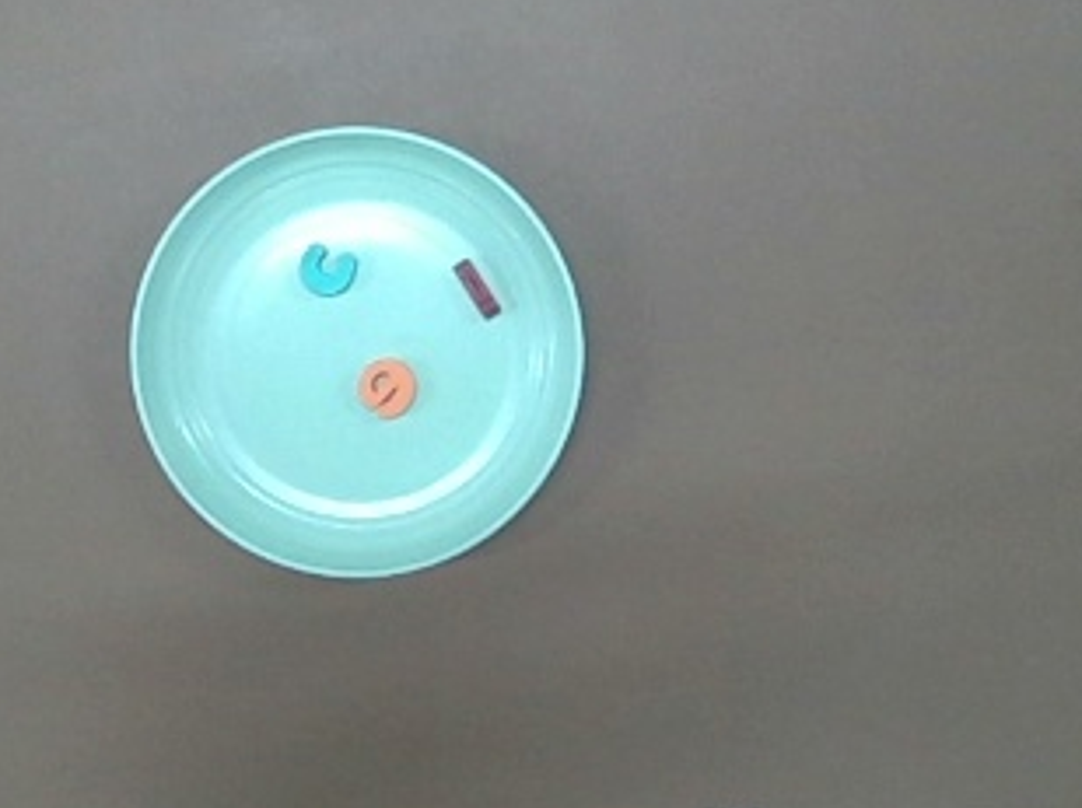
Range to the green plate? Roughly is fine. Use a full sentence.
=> By my estimate, the green plate is 61 cm from the camera.
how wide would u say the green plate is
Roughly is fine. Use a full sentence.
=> The estimated width of the green plate is 20 cm.
